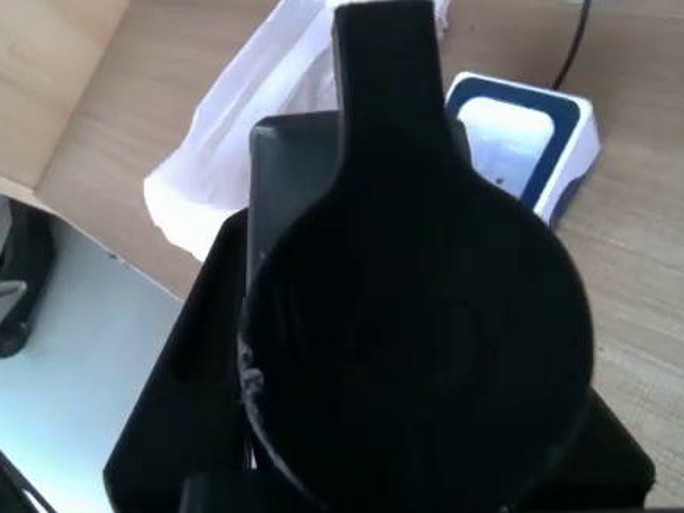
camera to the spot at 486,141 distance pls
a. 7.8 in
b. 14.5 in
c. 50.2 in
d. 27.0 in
b
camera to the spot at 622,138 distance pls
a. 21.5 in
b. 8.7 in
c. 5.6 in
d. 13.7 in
d
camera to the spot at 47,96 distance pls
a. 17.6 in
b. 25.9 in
b
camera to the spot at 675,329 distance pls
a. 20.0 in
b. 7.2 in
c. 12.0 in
c
